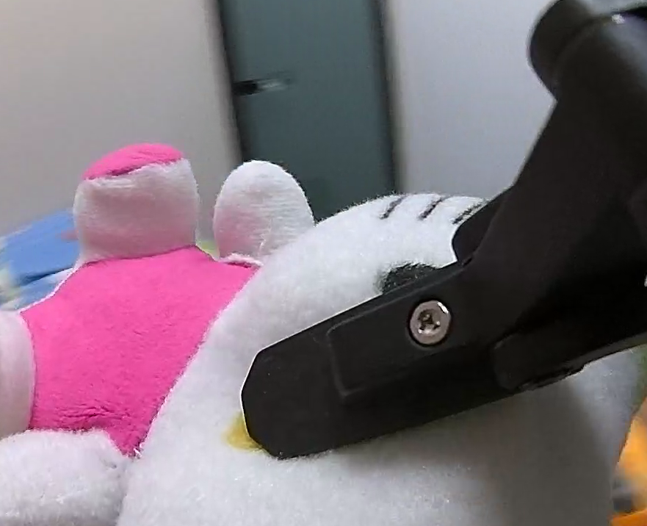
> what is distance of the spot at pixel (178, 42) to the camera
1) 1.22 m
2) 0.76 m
1) 1.22 m
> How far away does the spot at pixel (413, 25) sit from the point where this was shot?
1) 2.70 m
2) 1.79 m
2) 1.79 m
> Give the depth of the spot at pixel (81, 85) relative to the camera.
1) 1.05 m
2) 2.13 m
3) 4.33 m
1) 1.05 m
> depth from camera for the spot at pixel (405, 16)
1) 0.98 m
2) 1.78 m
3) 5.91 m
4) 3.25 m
2) 1.78 m
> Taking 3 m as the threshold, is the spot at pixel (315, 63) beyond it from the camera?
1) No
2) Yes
1) No
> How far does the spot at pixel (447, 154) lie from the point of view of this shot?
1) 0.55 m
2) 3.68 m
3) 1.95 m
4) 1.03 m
3) 1.95 m
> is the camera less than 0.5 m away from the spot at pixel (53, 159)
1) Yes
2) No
2) No
